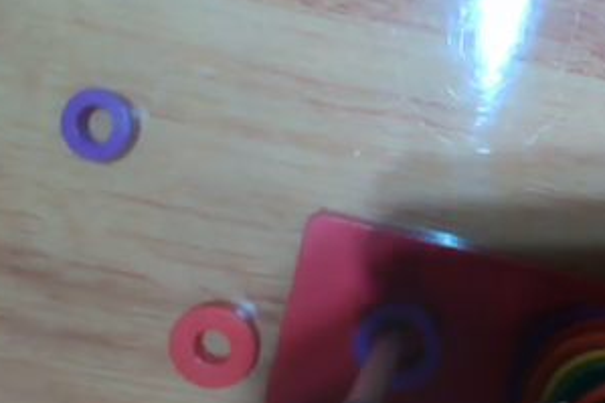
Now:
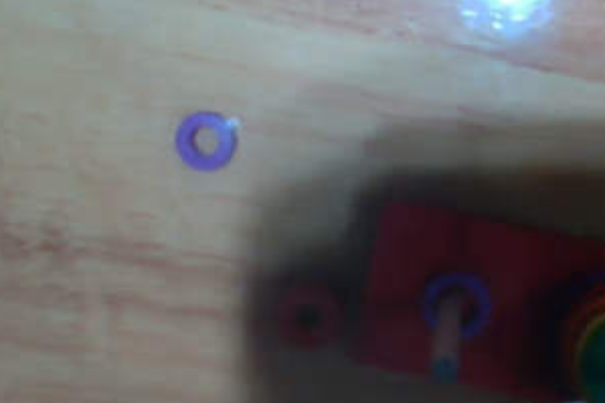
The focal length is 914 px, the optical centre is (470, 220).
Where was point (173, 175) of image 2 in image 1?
[60, 166]
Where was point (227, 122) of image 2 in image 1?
[126, 104]
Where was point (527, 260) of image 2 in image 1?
[487, 289]
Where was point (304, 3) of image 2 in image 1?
out of view
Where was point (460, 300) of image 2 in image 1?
[401, 335]
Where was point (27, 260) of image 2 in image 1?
out of view
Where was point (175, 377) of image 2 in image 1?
out of view
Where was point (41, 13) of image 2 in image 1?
out of view
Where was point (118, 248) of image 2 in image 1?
out of view
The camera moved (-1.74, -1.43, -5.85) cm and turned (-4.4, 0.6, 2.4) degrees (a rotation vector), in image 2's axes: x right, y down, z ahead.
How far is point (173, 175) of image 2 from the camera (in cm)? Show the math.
In image 1: (60, 166)
Lens distortion: small
With the camera's turn undone = (60, 166) rotated by (4.4, -0.6, -2.4) degrees = (42, 112)
Shift in x = 42 - 173 = -131 px
Pixels from centre = 42 - 470 = -428 px
Depth = (focal length · move right - pixels from centre · move ahead) / shift = (914 · (-1.74) - (-428) · (-5.85)) / (-131) = (-1590.36 - 2503.8) / (-131) = -4094.16 / (-131) = 31.3 cm
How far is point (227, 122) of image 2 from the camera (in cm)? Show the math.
In image 1: (126, 104)
Lens distortion: small
With the camera's turn undone = (126, 104) rotated by (4.4, -0.6, -2.4) degrees = (105, 46)
Shift in x = 105 - 227 = -122 px
Pixels from centre = 105 - 470 = -365 px
Depth = (focal length · move right - pixels from centre · move ahead) / shift = (914 · (-1.74) - (-365) · (-5.85)) / (-122) = (-1590.36 - 2135.25) / (-122) = -3725.61 / (-122) = 30.5 cm
